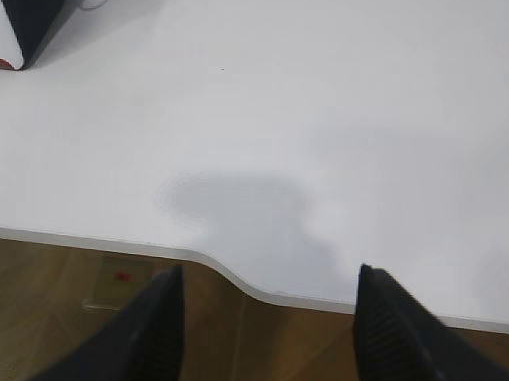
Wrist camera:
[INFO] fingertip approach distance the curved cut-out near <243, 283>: 17.7 centimetres
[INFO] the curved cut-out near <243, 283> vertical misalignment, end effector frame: 11.4 centimetres down
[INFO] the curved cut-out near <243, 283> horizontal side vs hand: left
